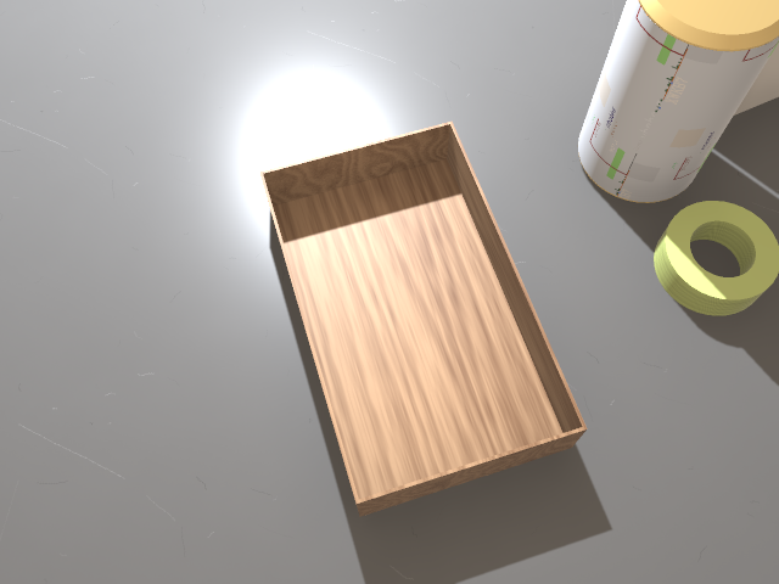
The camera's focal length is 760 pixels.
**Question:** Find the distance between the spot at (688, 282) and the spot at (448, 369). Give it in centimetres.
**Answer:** ~12 cm

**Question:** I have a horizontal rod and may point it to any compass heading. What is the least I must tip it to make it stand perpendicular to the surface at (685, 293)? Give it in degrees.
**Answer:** ~0 degrees

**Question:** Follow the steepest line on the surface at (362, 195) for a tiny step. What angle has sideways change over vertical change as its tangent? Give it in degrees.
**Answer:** ~90 degrees

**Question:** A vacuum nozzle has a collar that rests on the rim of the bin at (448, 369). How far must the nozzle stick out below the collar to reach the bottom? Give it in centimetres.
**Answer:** ~3 cm

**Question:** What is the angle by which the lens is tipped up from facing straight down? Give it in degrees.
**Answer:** ~26 degrees

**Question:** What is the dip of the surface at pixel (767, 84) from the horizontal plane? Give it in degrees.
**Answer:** ~90 degrees

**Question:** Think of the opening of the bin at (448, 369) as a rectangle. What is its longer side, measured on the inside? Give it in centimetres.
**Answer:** ~17 cm

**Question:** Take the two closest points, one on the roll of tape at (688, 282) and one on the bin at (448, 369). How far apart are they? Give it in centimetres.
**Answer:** ~8 cm

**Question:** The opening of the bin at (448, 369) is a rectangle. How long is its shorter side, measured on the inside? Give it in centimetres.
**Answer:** ~10 cm

